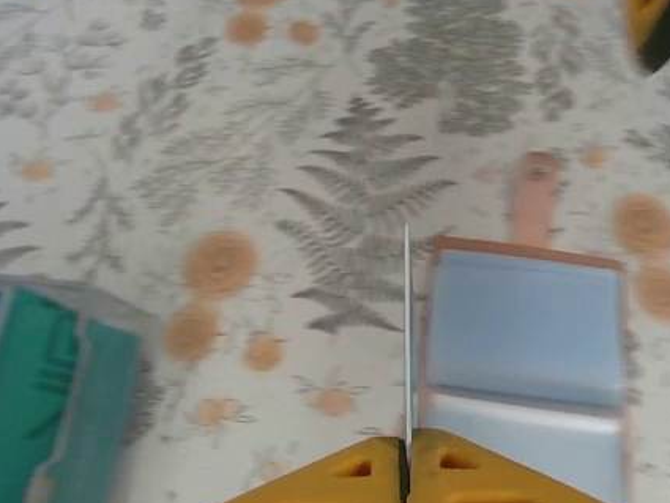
For this image, is the point at 360,16 less than 500 millimetres away from the camera?
Answer: Yes
For this image, is the point at 576,24 less than 800 millimetres away from the camera?
Answer: Yes
For this image, is the point at 450,497 less than 41 millimetres away from the camera?
Answer: No
For this image, is the point at 494,360 less than 700 millimetres away from the camera?
Answer: Yes
For this image, is the point at 167,413 less than 800 millimetres away from the camera?
Answer: Yes
For this image, is the point at 647,182 less than 200 millimetres away from the camera?
Answer: No
What's the z-distance of the point at 601,317 from the camera (mm)?
Answer: 309
What's the 3D distance the point at 647,182 to the point at 167,413 (mm)?
Answer: 293
